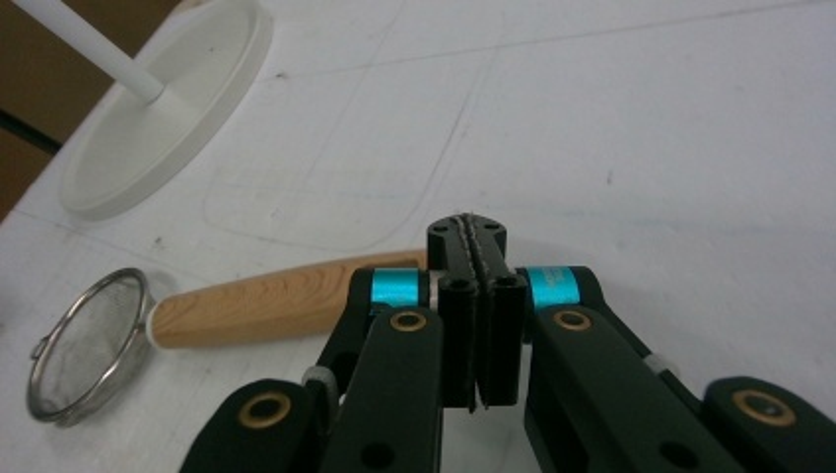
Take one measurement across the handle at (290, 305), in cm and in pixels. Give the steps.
Physical size ≈ 2.3 cm
Edge pixels: (283, 270), (297, 337)
Apparent size = √((297 - 283)² + (337 - 270)²) = 68 px
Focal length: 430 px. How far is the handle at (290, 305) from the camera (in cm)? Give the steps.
Depth = focal length · physical size / apparent size = 430 · 2.3 / 68 = 14.5 cm
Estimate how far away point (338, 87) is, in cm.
21.7
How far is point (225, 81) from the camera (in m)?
0.270
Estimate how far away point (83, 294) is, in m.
0.226
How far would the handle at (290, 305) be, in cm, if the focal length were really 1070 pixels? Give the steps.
Depth = focal length · physical size / apparent size = 1070 · 2.3 / 68 = 36.2 cm
